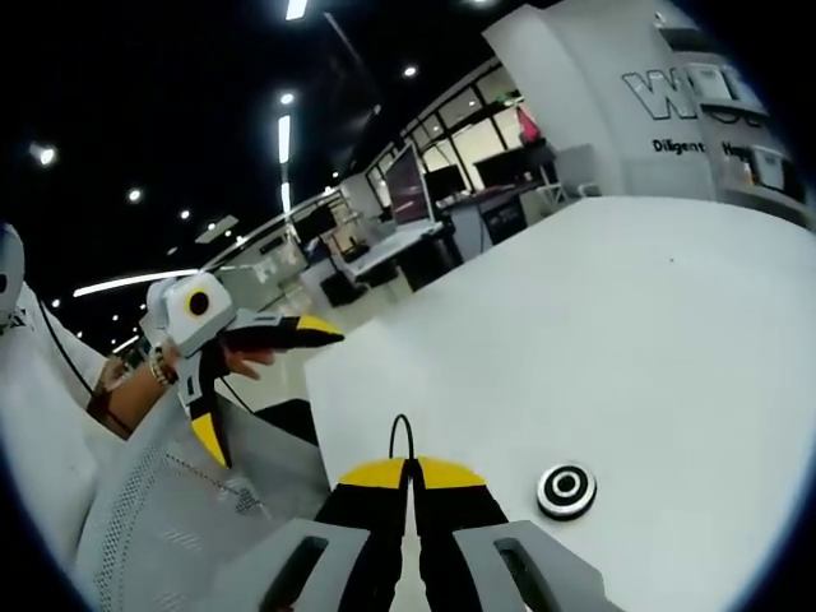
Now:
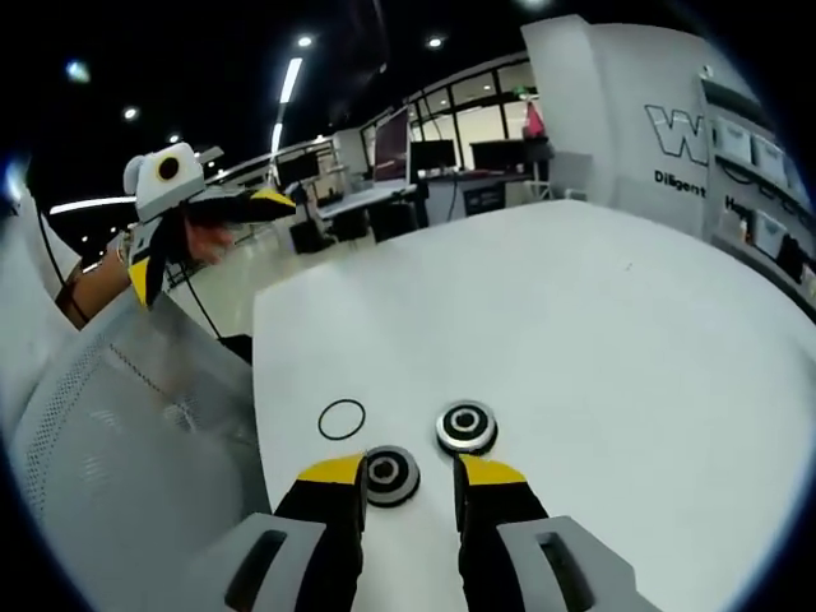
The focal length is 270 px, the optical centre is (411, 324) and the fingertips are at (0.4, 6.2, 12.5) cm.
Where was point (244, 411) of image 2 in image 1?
[321, 492]
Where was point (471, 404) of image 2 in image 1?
[570, 465]
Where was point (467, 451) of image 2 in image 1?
[570, 514]
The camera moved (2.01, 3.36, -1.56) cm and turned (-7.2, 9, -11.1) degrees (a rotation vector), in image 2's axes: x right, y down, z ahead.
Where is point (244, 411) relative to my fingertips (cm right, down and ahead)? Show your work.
In image 1: (321, 492)
Lens distortion: too large to triangulate
Depth: about 26.6 cm
Right of the camera: about -20.0 cm
Down from the camera: about 10.4 cm
Offset = (right, down, depth) - fingertips = (-20.0, 10.4, 26.6) - (0.4, 6.2, 12.5) = (-20.4, 4.2, 14.1) cm
Between the fingers? no
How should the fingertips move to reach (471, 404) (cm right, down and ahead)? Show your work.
In image 1: (570, 465)
Lens distortion: too large to triangulate
Depth: about 18.6 cm
Right of the camera: about 4.3 cm
Down from the camera: about 5.8 cm
Offset = (right, down, depth) - fingertips = (4.3, 5.8, 18.6) - (0.4, 6.2, 12.5) = (3.9, -0.4, 6.1) cm
Between the fingers? no
